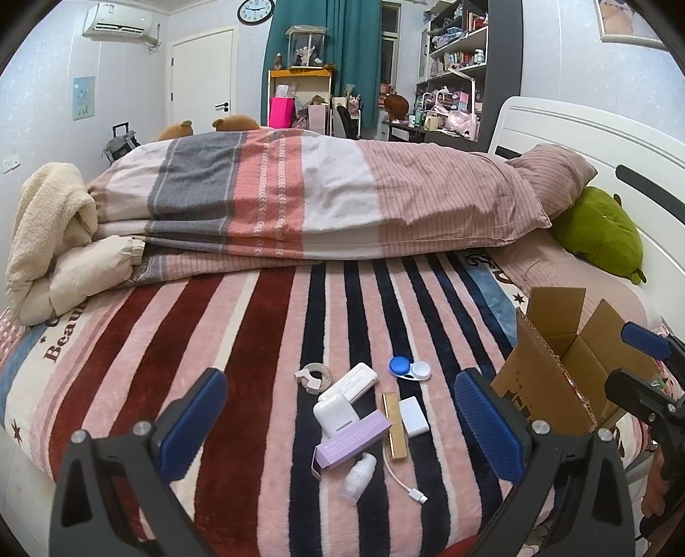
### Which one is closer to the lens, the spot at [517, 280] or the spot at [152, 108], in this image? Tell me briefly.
The spot at [517, 280], it seems.

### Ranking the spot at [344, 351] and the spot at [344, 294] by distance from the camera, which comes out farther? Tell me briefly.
The spot at [344, 294].

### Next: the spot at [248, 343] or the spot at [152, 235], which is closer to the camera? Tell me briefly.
I'd say the spot at [248, 343].

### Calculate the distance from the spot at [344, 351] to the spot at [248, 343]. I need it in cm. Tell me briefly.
That's roughly 14.7 centimeters.

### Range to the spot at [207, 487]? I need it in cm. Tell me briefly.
Somewhere near 19.9 centimeters.

